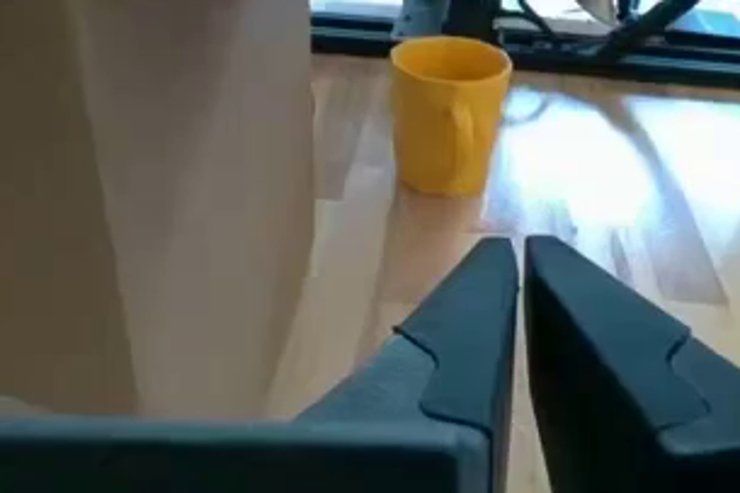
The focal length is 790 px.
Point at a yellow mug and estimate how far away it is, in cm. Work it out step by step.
Location: (445, 146)
Opposite edges: (451, 37), (451, 193)
Size in pixels = 193 − 37 = 156 px
True size ≈ 11.4 cm
Distance from the camera = focal length × true size / size in pixels = 790 × 11.4 / 156 = 57.7 cm
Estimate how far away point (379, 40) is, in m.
0.77
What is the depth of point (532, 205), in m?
0.56
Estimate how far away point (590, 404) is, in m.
0.07
